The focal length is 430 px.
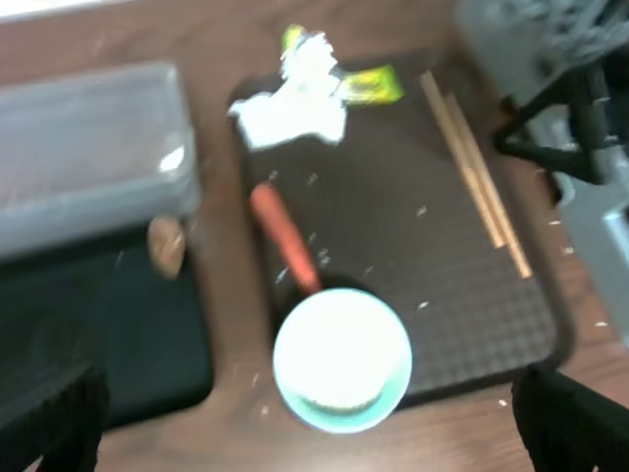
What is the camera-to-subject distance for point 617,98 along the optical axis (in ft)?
0.725

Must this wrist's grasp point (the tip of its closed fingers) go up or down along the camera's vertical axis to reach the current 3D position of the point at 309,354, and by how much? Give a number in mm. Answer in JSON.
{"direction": "down", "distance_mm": 77}

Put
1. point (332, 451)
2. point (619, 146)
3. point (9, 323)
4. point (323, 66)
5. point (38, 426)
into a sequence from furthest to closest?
point (323, 66), point (9, 323), point (332, 451), point (619, 146), point (38, 426)

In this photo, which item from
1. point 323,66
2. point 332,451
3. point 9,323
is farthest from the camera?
point 323,66

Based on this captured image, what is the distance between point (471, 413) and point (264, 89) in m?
0.419

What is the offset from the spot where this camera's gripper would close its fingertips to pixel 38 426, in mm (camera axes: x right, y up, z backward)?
(-46, 1, 24)

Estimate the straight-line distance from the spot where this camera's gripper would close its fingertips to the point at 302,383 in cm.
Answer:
31.5

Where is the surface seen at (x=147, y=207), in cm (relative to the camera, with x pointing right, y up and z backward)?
(-16.4, 2.8, -41.6)

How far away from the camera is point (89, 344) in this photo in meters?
0.415

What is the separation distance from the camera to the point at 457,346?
420 mm

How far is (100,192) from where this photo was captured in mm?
374

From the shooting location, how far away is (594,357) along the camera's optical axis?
1.384 feet

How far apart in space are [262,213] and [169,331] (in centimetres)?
15.0

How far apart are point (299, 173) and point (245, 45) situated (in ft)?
0.674

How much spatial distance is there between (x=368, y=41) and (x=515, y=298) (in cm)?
37.0

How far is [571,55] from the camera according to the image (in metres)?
0.545

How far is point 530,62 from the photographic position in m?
0.466

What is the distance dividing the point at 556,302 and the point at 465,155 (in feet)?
0.615

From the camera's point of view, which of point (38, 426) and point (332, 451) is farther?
point (332, 451)

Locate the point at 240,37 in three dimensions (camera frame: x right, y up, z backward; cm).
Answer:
(-9.8, 26.2, -55.9)

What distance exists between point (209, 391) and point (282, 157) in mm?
261

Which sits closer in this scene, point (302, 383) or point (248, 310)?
point (302, 383)

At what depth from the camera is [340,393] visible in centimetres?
39.3

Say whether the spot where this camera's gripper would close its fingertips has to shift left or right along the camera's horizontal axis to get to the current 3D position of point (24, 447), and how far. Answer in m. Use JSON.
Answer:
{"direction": "left", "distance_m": 0.046}

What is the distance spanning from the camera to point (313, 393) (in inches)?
15.44

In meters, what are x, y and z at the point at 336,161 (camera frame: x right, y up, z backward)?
(0.025, 0.085, -0.491)

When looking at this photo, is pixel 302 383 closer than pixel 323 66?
Yes
